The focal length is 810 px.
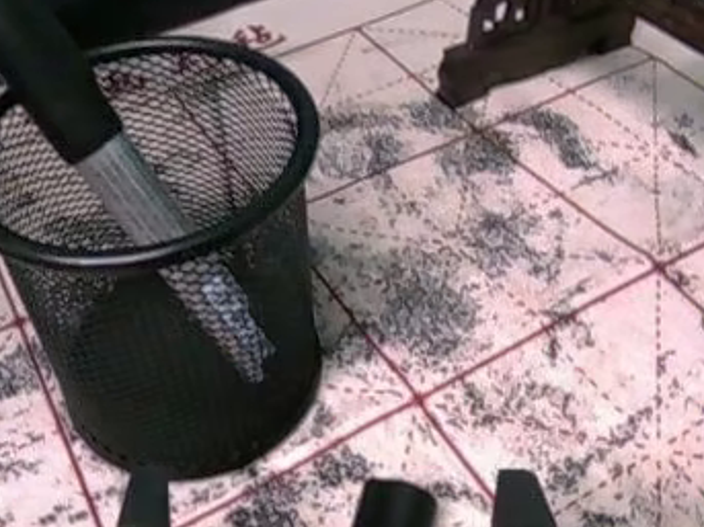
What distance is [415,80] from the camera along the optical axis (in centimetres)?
36.7

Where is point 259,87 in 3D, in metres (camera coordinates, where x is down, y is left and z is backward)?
(-0.048, 0.025, -0.215)

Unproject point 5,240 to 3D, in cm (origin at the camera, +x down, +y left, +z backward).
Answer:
(-0.5, 7.5, -16.9)

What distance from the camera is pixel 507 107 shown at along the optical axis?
1.152 ft

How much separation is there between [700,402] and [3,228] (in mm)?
203

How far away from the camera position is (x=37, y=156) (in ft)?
0.702

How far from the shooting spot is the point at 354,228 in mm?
301

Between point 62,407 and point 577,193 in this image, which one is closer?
point 62,407

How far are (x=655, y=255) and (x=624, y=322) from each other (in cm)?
3.5

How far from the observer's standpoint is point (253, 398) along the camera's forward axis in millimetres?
219

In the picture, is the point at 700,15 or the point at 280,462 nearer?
the point at 280,462

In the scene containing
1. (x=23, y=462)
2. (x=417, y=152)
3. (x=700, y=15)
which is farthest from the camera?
(x=417, y=152)

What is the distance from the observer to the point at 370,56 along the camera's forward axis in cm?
38.0

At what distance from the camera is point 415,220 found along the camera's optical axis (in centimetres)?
30.5

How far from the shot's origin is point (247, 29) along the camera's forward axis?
15.61 inches

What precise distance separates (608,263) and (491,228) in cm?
4.2

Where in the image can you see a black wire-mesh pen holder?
(146, 271)
